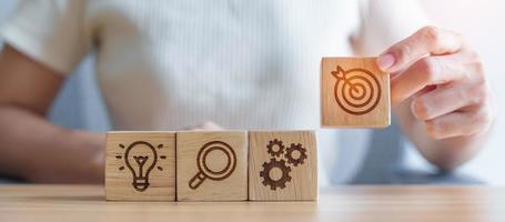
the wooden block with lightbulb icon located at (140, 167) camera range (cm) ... 80.9
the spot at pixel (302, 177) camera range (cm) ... 79.9
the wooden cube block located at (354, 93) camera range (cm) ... 85.2
